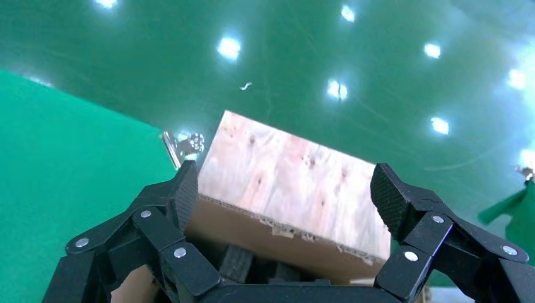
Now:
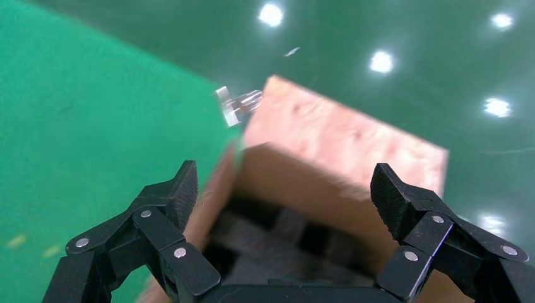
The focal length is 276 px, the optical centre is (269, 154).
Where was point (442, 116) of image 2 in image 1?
[388, 139]
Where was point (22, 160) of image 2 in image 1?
out of view
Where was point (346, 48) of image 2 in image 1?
[295, 81]
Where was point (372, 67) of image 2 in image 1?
[321, 98]
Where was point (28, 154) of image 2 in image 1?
out of view
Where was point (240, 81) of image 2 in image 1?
[196, 118]
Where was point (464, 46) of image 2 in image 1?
[402, 74]
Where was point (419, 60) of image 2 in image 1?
[363, 89]
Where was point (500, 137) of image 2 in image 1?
[440, 155]
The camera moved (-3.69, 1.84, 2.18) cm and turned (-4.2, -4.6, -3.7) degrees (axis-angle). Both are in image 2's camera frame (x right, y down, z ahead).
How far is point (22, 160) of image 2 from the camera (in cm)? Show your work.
In image 1: out of view, so can't triangulate
Depth by eye ≈ 40.5 cm
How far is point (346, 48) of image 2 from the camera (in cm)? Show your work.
In image 1: (295, 81)
Lens distortion: small
With the camera's turn undone = (295, 81) rotated by (4.2, 4.6, 3.7) degrees = (324, 61)
Parallax in x = 324 - 346 = -22 px
Pixels from centre = 324 - 269 = 55 px
Depth = (focal length · move right - pixels from centre · move ahead) / parallax = (276 · (-3.69) - 55 · 2.18) / (-22) = (-1018.44 - 119.9) / (-22) = -1138.34 / (-22) = 51.7 cm
